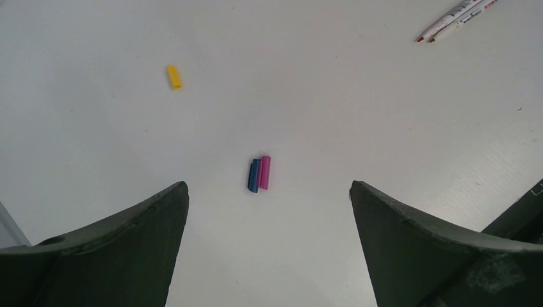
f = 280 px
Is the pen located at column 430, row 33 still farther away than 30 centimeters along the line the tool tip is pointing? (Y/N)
N.

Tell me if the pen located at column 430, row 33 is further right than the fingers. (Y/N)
Y.

